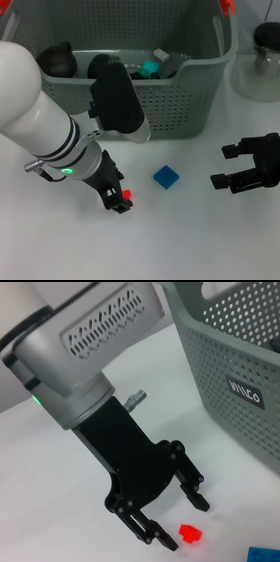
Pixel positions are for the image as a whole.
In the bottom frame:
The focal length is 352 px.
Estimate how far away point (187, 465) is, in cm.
32.9
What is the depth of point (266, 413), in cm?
31.1
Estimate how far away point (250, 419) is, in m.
0.348
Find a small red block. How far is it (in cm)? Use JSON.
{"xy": [189, 533], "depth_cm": 34.7}
